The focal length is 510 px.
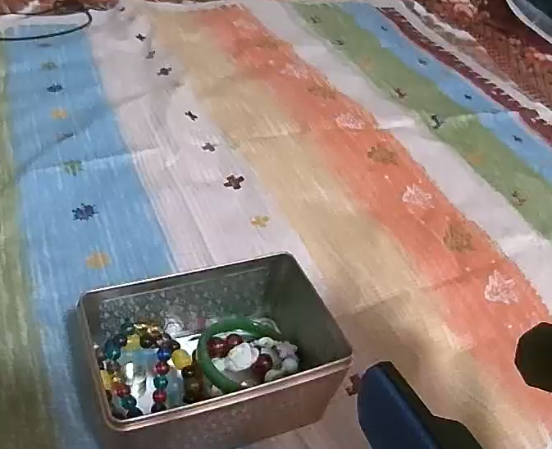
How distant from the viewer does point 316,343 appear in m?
0.311

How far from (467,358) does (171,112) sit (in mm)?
390

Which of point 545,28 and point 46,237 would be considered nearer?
point 46,237

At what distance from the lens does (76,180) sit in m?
0.438

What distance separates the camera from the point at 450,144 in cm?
61.5

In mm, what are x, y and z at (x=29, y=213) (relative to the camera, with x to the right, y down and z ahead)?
(-212, -10, 398)

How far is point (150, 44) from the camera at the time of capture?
66.4cm

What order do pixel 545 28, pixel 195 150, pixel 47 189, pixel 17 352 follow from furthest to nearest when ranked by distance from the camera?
pixel 545 28 > pixel 195 150 > pixel 47 189 > pixel 17 352

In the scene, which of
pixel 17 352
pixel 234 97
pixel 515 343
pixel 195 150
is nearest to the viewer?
pixel 17 352

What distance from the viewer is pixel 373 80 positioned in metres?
0.716

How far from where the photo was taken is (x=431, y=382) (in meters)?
0.344

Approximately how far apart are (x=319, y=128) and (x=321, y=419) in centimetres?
35.0

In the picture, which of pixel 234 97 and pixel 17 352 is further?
pixel 234 97

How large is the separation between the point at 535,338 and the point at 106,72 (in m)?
0.595

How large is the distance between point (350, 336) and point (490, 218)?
0.819 feet

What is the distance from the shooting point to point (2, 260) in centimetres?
35.2

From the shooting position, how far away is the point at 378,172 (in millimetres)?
533

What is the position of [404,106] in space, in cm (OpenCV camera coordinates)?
(18.2, -15.9, 66.9)

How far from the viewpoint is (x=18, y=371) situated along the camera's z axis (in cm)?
28.6

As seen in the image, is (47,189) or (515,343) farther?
(47,189)

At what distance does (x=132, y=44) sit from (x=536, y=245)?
0.576 meters

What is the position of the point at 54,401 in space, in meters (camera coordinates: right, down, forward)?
(-0.134, 0.112, 0.279)
